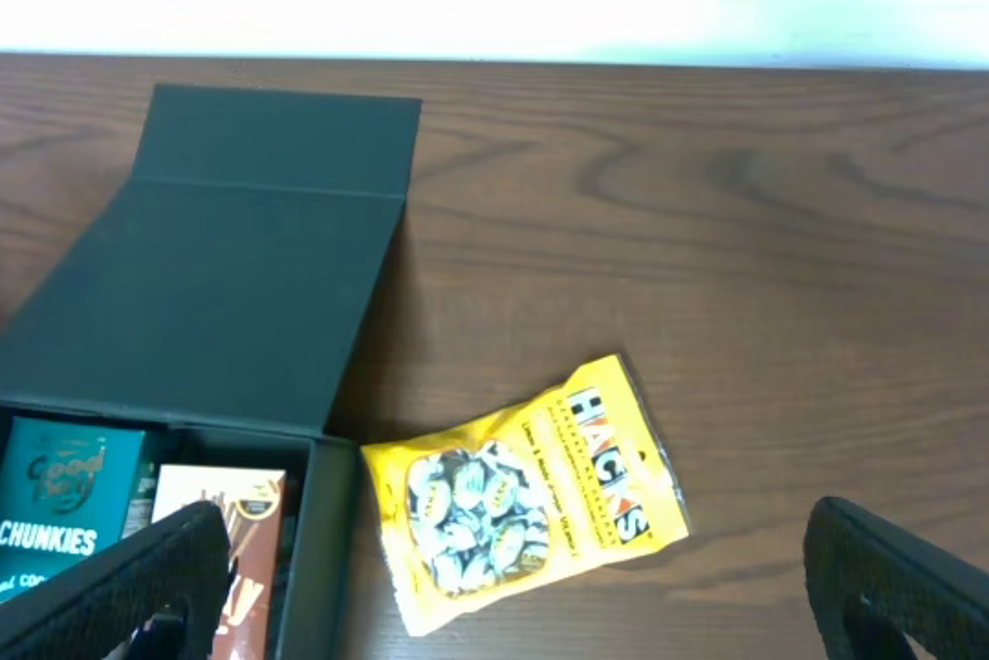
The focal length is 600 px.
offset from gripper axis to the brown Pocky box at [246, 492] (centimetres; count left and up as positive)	[15, -15]
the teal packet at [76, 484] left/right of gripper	left
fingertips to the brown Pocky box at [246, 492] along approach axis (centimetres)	20
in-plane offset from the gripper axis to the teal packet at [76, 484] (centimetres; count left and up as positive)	[24, -14]
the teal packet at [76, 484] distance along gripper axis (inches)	7
